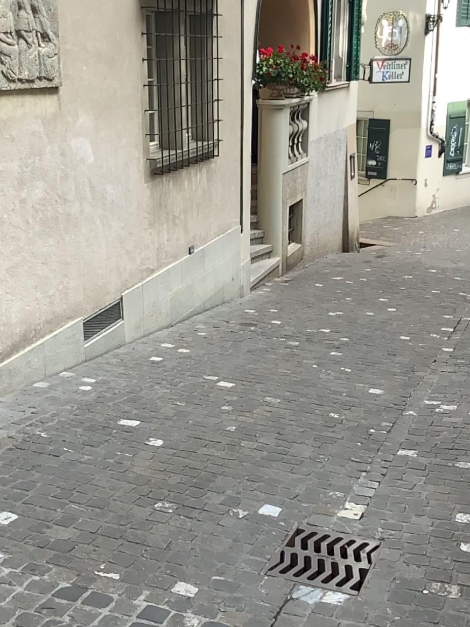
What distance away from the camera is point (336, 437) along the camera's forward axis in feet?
16.0

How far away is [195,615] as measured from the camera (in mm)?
2921

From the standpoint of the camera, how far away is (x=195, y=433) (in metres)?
4.80

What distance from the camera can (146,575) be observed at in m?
3.18

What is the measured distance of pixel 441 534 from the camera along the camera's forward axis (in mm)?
3673

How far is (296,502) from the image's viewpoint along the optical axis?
3.98 meters

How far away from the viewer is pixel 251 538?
357 centimetres

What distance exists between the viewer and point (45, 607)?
289cm
